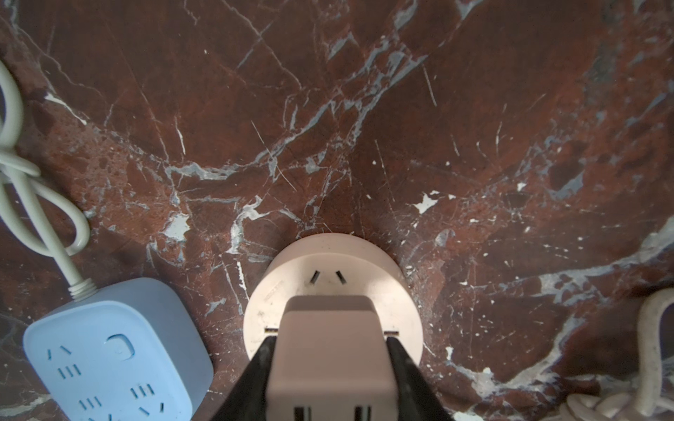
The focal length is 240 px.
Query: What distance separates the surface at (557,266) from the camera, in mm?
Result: Looks like 141 millimetres.
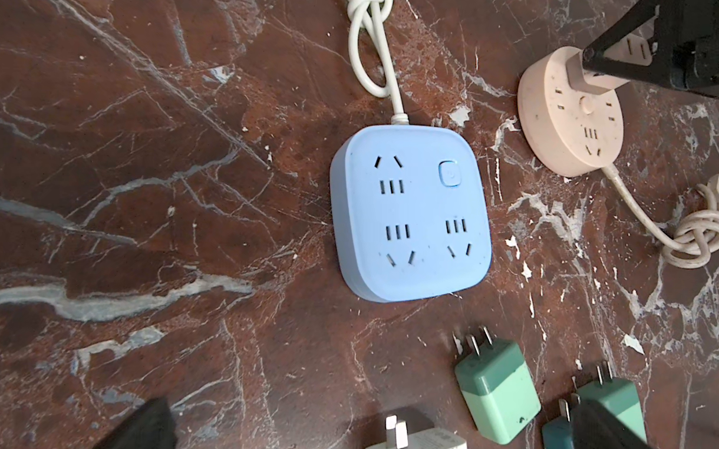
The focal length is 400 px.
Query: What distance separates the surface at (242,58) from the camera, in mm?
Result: Looks like 236 millimetres.
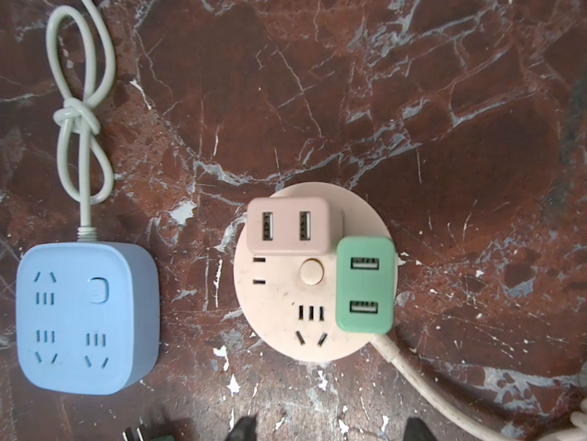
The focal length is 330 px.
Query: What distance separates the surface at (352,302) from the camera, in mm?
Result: Looks like 144 millimetres.
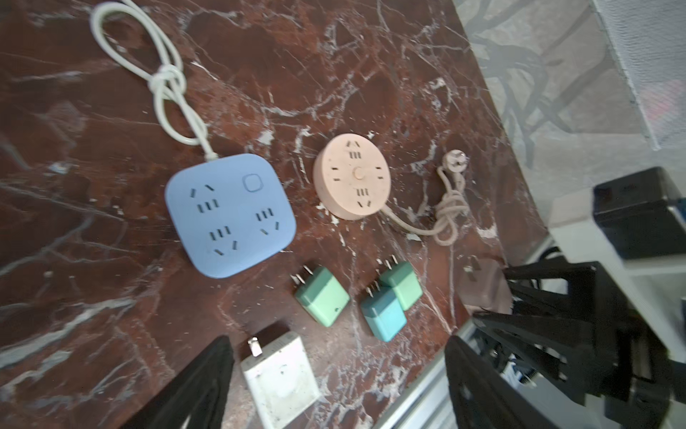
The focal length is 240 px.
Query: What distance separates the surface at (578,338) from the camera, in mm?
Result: Looks like 150 millimetres.
